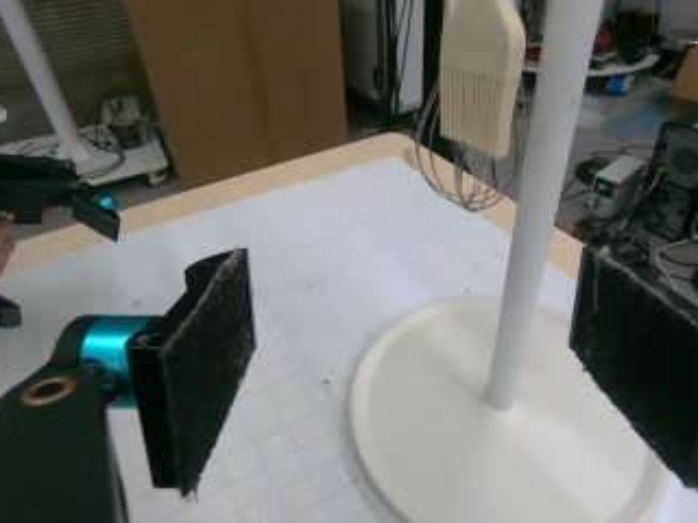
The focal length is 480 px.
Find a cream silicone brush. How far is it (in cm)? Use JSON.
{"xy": [480, 59], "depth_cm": 16.0}
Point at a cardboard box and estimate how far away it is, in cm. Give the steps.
Location: (241, 55)
Edges: (153, 94), (340, 80)
Size in pixels = √((340 − 153)² + (94 − 80)²) = 188 px
Physical size ≈ 72.1 cm
Distance from the camera = focal length × physical size ÷ size in pixels = 480 × 72.1 ÷ 188 = 184.1 cm
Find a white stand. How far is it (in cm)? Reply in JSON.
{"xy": [467, 458], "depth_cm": 29.3}
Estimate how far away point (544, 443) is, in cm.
29.8
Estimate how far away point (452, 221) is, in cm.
52.1
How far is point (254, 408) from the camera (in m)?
0.34
